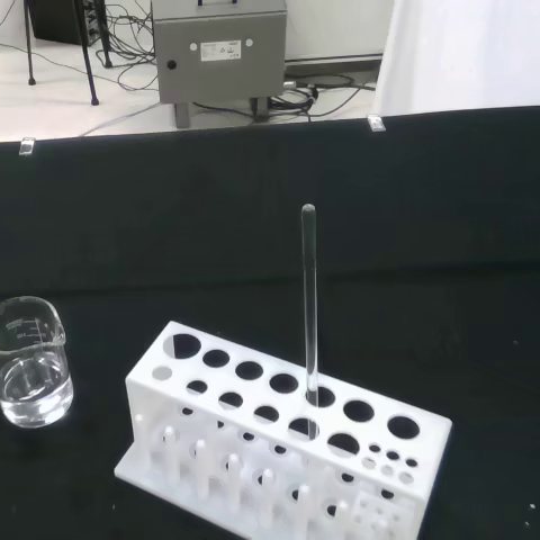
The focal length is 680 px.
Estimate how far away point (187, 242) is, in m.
0.801
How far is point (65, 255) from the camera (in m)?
0.793
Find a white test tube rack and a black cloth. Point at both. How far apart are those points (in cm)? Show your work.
White test tube rack: at (288, 444), depth ≈ 47.5 cm
Black cloth: at (158, 235), depth ≈ 81.5 cm
Gap across the image ≈ 19.2 cm
Depth gap = 81.5 - 47.5 = 34.0 cm
Total distance = √(gap across the image² + depth gap²) = √(19.2² + 34.0²) = 39.0 cm
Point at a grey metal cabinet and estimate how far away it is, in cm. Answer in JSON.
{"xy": [222, 46], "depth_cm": 236.7}
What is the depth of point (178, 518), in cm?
53.1
